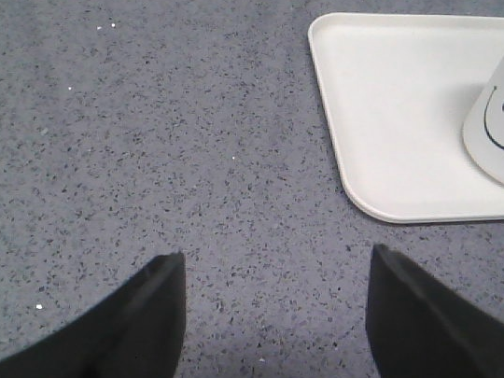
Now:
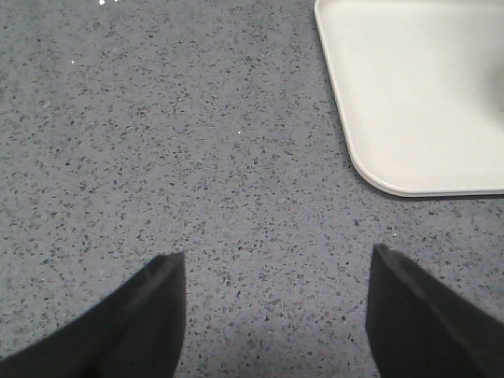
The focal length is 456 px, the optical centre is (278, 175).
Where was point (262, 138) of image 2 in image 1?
[256, 164]
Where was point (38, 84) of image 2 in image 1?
[36, 111]
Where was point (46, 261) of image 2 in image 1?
[41, 289]
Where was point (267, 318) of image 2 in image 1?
[259, 345]
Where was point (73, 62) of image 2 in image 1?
[70, 88]
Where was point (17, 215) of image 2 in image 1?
[14, 242]
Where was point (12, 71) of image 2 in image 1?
[10, 98]
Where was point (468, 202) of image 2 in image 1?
[457, 226]
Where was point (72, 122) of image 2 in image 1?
[69, 149]
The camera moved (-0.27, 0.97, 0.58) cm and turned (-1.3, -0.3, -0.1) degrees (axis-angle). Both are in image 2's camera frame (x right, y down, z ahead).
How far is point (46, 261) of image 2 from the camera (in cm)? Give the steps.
Match in image 1: (41, 289)
Lens distortion: small
Corrected for the turn = (41, 289) rotated by (1.3, 0.3, 0.1) degrees = (45, 277)
Parallax in y = 277 − 261 = 16 px
Pixels from centre = 277 − 175 = 102 px
Depth = (focal length × move down − pixels from centre × move ahead) ÷ parallax = (456 × 0.97 − 102 × 0.58) ÷ 16 = (442.32 − 59.16) ÷ 16 = 383.16 ÷ 16 = 23.9 cm
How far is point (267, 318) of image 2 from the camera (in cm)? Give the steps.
Match in image 1: (259, 345)
Lens distortion: small
Corrected for the turn = (259, 345) rotated by (1.3, 0.3, 0.1) degrees = (261, 333)
Parallax in y = 333 − 318 = 15 px
Pixels from centre = 333 − 175 = 158 px
Depth = (focal length × move down − pixels from centre × move ahead) ÷ parallax = (456 × 0.97 − 158 × 0.58) ÷ 15 = (442.32 − 91.64) ÷ 15 = 350.68 ÷ 15 = 23.4 cm
